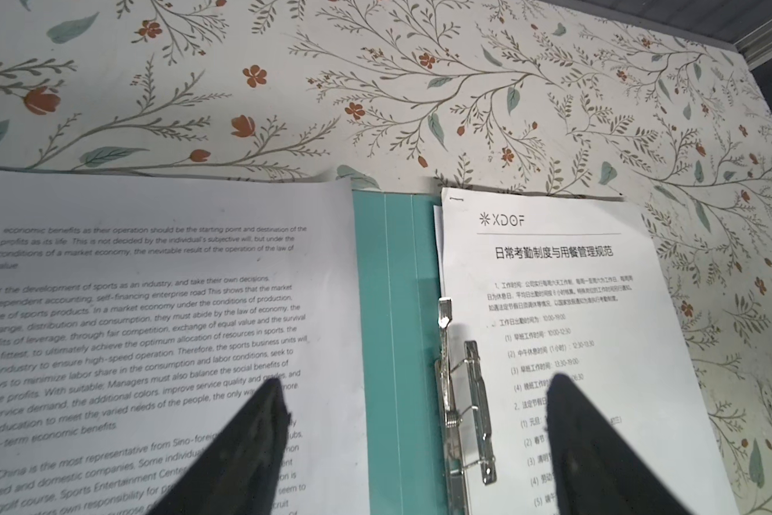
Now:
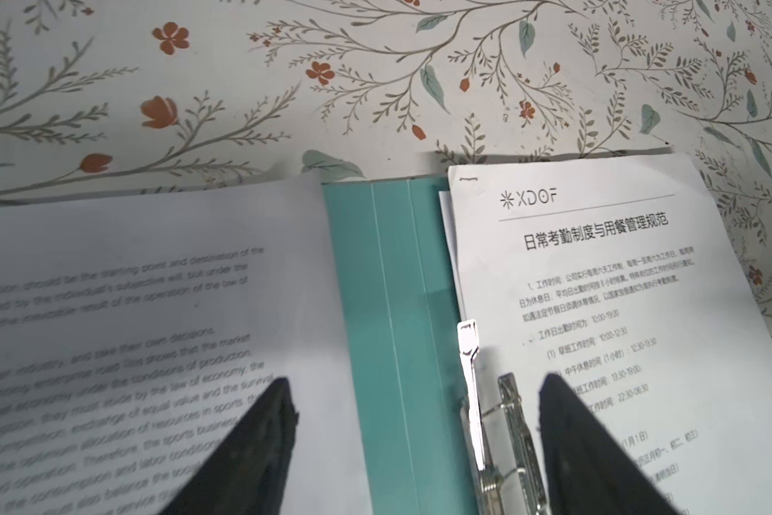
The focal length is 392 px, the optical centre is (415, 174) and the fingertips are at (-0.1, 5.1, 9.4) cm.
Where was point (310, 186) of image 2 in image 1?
[342, 190]
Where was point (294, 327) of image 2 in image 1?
[322, 286]
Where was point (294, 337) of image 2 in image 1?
[322, 292]
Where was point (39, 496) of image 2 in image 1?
[150, 366]
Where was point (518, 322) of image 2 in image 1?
[485, 310]
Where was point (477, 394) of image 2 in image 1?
[448, 356]
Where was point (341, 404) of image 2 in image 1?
[350, 342]
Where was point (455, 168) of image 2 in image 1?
[447, 189]
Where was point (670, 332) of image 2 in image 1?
[606, 339]
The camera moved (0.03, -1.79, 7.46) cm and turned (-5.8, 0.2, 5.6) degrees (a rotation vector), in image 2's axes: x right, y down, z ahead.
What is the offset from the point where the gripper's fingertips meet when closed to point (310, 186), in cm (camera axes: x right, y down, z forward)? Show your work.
Same point in image 1: (342, 190)
Lens distortion: small
With the camera's turn undone = (342, 190) rotated by (5.8, -0.2, -5.6) degrees = (341, 157)
Shift in x = 341 - 310 = 31 px
Pixels from centre = 341 - 415 = -74 px
Depth = (focal length * move right - pixels from centre * move ahead) / shift = (392 * 0.03 - (-74) * 7.46) / 31 = (11.76 - (-552.04)) / 31 = 563.8 / 31 = 18.2 cm
Right of the camera = (x - centre x) * depth / focal length = (310 - 415) * 18.2 / 392 = -4.9 cm
Down from the camera = (y - centre y) * depth / focal length = (186 - 174) * 18.2 / 392 = 0.6 cm
From the fingertips = (right, down, depth) - fingertips = (-4.9, 0.6, 18.2) - (-0.1, 5.1, 9.4) = (-4.8, -4.5, 8.8) cm
Between the fingers? no
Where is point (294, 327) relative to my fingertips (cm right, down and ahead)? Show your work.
Same point in image 1: (322, 286)
Lens distortion: small
With the camera's turn undone = (322, 286) rotated by (5.8, -0.2, -5.6) degrees = (332, 253)
Shift in y = 253 - 327 = -74 px
Pixels from centre = 253 - 174 = 79 px
Depth = (focal length * move down - pixels from centre * move ahead) / shift = (392 * (-1.79) - 79 * 7.46) / (-74) = (-701.68 - 589.34) / (-74) = -1291.02 / (-74) = 17.4 cm
Right of the camera ≈ -5.4 cm
Down from the camera ≈ 6.3 cm
From the fingertips = (right, down, depth) - fingertips = (-5.4, 6.3, 17.4) - (-0.1, 5.1, 9.4) = (-5.3, 1.2, 8.0) cm
Between the fingers? no
